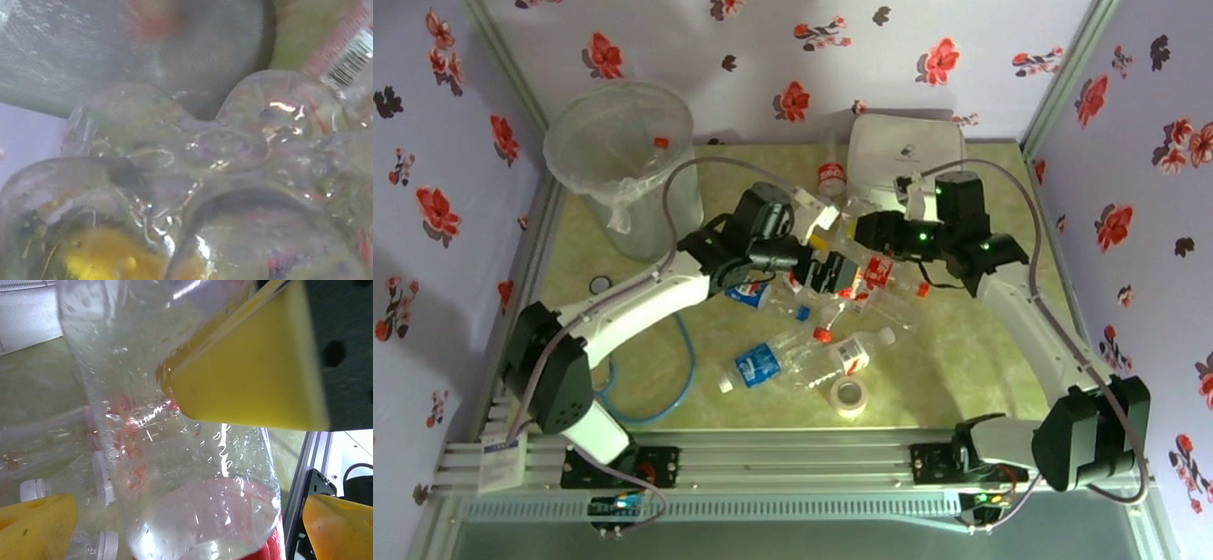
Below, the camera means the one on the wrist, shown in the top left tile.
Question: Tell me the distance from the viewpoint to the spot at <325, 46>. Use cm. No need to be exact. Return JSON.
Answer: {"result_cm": 36}

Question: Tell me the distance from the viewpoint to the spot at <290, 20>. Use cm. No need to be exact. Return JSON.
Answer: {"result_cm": 49}

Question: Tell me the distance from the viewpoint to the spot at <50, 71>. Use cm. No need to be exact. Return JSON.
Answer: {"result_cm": 39}

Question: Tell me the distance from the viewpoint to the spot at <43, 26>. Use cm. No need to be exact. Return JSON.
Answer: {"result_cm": 36}

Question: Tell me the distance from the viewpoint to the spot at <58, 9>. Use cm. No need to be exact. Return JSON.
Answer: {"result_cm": 36}

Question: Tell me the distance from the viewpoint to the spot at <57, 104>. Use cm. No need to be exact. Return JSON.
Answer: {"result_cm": 43}

